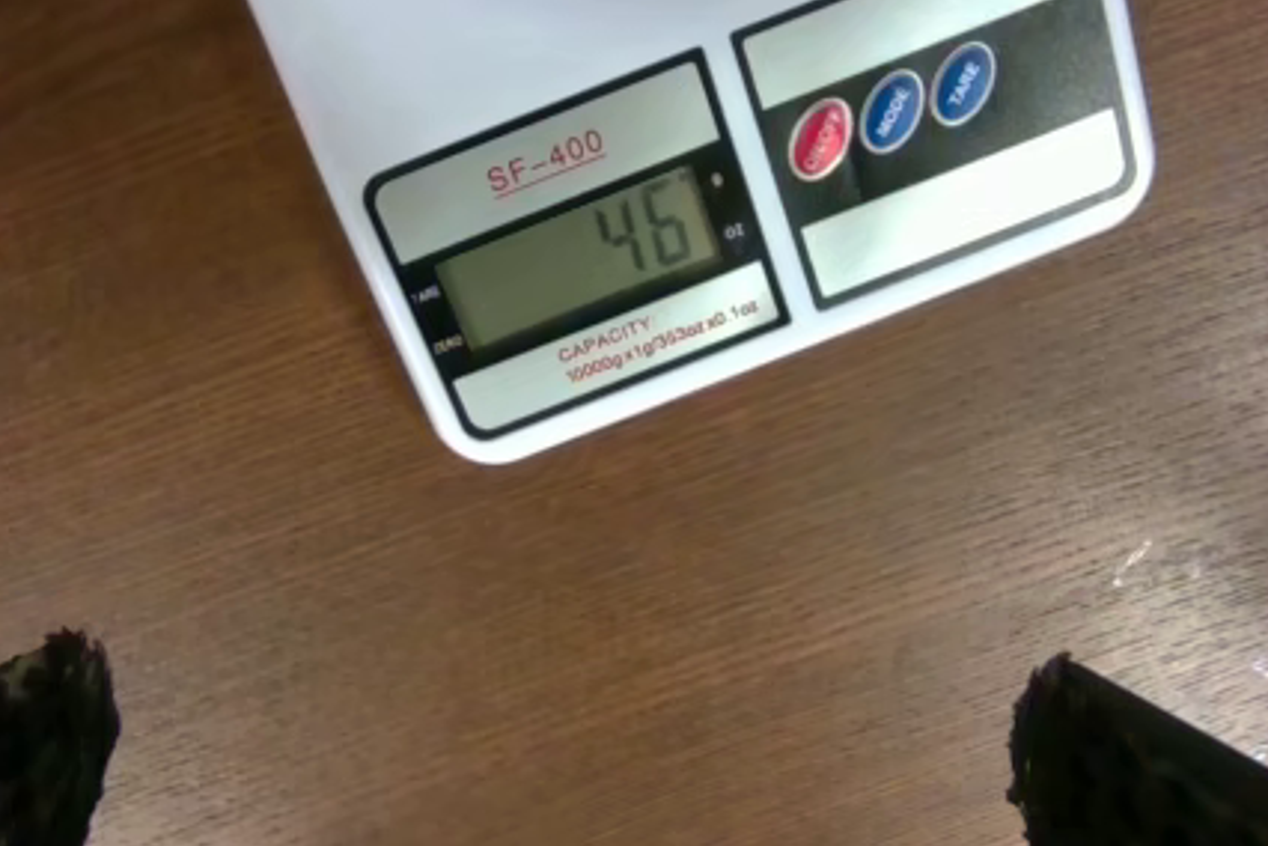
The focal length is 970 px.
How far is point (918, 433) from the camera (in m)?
0.213
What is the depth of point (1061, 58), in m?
0.183
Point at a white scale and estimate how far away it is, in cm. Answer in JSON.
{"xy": [709, 67], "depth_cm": 17.9}
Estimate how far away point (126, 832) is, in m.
0.222
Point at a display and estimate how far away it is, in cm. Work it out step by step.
Position in the image: (629, 242)
Edges: (449, 305), (704, 214)
Size in the image = √((704 - 449)² + (305 - 214)²) = 271 px
Physical size ≈ 5.2 cm
Distance = focal length × physical size / size in the image = 970 × 5.2 / 271 = 18.6 cm
